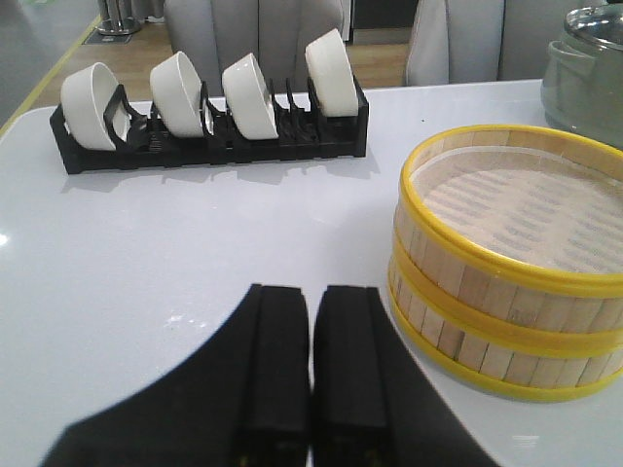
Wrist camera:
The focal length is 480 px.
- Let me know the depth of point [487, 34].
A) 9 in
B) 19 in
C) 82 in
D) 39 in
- D) 39 in
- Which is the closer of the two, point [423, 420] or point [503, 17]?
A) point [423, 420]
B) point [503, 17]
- A) point [423, 420]
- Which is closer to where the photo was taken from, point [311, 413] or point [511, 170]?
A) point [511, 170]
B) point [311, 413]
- B) point [311, 413]
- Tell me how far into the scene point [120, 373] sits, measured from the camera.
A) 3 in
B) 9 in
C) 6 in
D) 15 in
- D) 15 in
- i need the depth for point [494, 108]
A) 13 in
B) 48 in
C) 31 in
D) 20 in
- C) 31 in
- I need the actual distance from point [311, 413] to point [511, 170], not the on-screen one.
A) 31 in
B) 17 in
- B) 17 in
